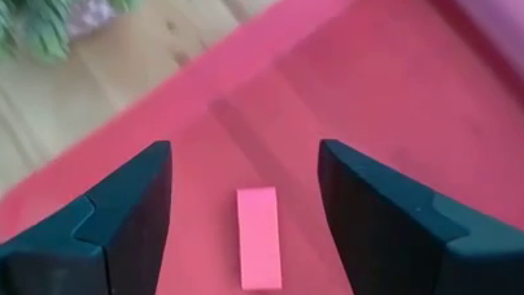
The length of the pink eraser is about 5.1 cm.
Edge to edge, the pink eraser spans 2.1 cm.
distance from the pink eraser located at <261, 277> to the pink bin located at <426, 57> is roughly 15.3 cm
